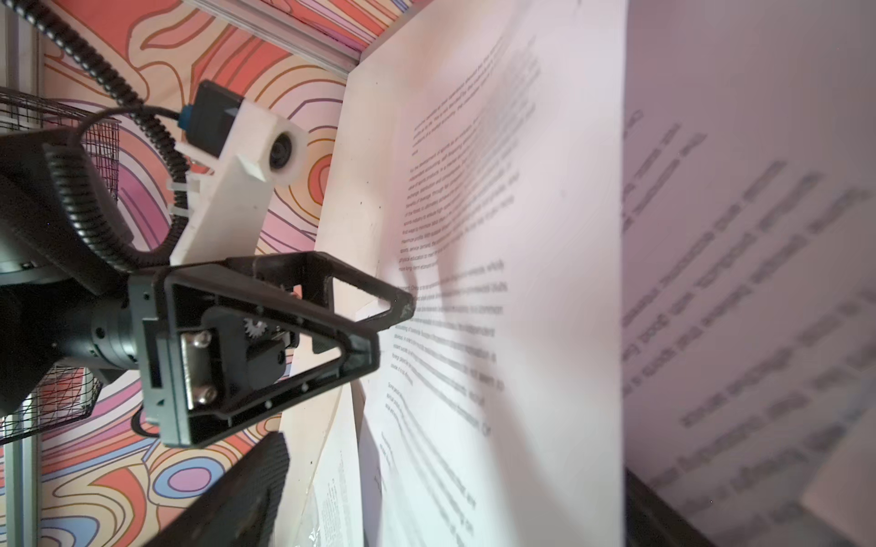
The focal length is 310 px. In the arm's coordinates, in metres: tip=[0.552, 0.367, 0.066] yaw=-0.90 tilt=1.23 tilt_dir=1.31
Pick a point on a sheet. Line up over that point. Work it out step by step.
Sheet: pixel (749, 320)
Where the gripper would land: (519, 439)
Gap right in the picture ≈ 0.072 m
Gap up in the picture ≈ 0.027 m
Picture right, in the arm's axes = (cos(yaw), sin(yaw)) = (cos(-0.90), sin(-0.90)) = (0.622, -0.783)
Picture up, in the arm's axes = (-sin(yaw), cos(yaw)) = (0.783, 0.622)
Move = gap right × picture right + gap up × picture up = 0.072 × (0.622, -0.783) + 0.027 × (0.783, 0.622) = (0.066, -0.040) m
New position = tip + move = (0.552, 0.367) + (0.066, -0.040) = (0.618, 0.327) m
Length of the move = √(0.066² + (-0.040)²) = 0.077 m
Already lined up (within 0.02 m)? 0.077 ≥ 0.02, so no
